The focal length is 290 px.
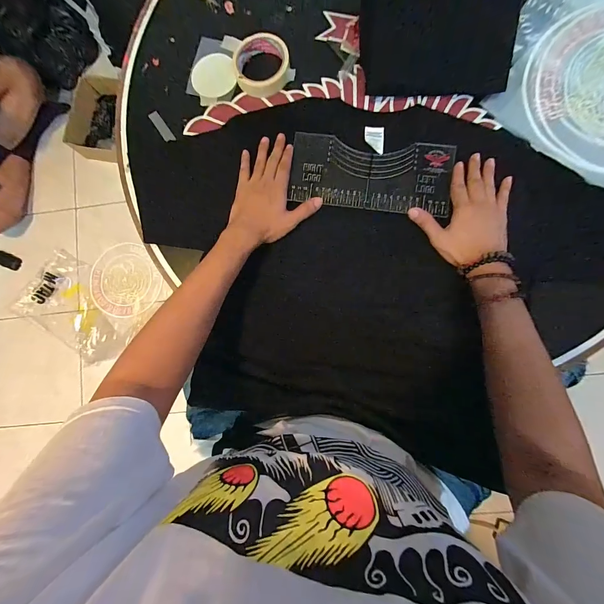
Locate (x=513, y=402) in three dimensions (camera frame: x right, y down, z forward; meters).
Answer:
(0.242, 0.115, 0.329)

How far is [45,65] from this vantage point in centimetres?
112.3

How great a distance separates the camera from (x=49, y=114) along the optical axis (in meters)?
1.17

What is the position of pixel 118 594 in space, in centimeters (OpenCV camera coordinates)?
(-10.2, 16.4, 16.1)

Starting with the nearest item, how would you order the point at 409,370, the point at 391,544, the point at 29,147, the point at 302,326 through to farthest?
the point at 391,544 → the point at 409,370 → the point at 302,326 → the point at 29,147

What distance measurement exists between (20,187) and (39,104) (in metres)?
0.33

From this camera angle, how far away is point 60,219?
1192 millimetres

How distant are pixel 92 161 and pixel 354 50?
1175 millimetres

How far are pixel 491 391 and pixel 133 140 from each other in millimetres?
686

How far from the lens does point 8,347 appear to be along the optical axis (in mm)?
1161

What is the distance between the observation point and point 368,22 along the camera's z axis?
437 millimetres

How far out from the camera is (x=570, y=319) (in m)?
0.50

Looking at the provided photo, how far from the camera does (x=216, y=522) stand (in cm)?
21.4

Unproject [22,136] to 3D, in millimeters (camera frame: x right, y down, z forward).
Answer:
(-1079, -639, 1108)

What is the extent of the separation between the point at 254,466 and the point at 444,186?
473 mm

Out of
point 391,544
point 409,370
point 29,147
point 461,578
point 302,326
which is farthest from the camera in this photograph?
point 29,147

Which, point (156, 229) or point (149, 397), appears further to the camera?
point (156, 229)

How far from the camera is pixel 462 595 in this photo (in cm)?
20.0

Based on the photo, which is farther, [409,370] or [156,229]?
[156,229]

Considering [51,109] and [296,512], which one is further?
[51,109]

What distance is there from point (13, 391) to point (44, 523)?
141.1 cm

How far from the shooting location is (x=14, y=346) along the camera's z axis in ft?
3.80

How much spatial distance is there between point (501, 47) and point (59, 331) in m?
1.47
